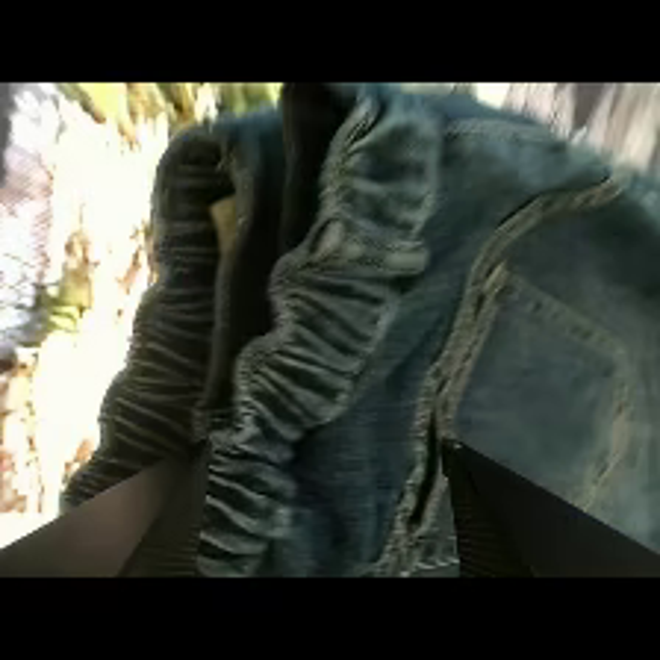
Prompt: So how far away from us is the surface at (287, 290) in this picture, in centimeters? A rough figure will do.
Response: I'd say 19 centimeters.

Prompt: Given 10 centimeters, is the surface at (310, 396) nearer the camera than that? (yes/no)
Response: no

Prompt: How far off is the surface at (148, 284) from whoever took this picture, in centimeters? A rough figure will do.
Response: About 21 centimeters from the camera.

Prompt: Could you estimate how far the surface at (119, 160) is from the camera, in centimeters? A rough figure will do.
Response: Approximately 20 centimeters.

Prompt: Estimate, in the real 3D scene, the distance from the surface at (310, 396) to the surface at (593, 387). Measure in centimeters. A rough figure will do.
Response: It's about 21 centimeters.

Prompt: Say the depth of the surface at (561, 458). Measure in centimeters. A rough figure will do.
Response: About 36 centimeters from the camera.

